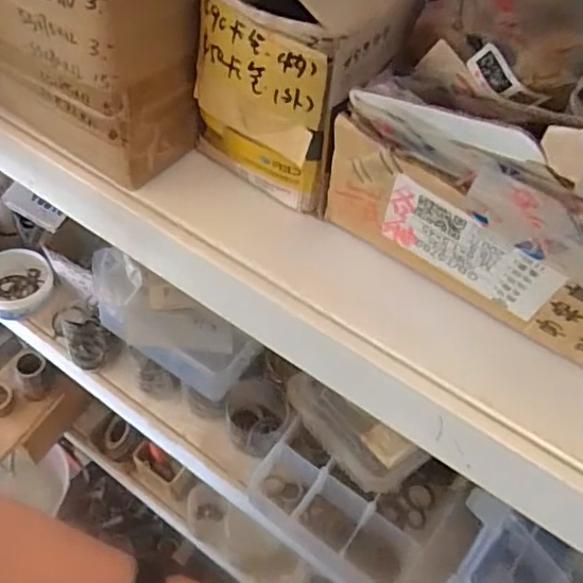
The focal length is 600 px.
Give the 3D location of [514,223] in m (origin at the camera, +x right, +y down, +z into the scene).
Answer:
(0.079, -0.025, 0.223)

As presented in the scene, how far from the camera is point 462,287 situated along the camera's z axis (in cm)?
34.1

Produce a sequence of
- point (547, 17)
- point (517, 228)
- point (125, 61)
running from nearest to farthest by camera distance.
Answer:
1. point (517, 228)
2. point (547, 17)
3. point (125, 61)

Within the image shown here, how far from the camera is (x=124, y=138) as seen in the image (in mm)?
352

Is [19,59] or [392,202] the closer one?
[392,202]

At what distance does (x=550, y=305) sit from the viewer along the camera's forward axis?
302 mm

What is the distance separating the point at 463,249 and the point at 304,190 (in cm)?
10.8

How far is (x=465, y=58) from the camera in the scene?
0.994 feet

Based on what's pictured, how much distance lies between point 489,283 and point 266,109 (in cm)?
15.0

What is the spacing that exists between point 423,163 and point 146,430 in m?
0.51

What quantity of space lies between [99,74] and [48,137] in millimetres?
102

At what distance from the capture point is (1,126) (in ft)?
1.33

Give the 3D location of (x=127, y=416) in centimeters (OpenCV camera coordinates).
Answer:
(-19.3, 14.7, 69.2)

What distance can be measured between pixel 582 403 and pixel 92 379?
534mm

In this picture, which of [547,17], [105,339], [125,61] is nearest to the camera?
[547,17]

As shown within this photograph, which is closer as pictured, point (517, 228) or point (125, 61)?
point (517, 228)

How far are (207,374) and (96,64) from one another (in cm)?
32.3

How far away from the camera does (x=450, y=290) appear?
350 millimetres

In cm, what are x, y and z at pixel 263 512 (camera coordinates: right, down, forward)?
(-3.0, 22.9, 62.7)

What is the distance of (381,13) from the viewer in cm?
29.5

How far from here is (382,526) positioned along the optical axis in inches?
23.60

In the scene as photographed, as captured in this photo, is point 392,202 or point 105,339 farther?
point 105,339

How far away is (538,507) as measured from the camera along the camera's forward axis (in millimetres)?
318
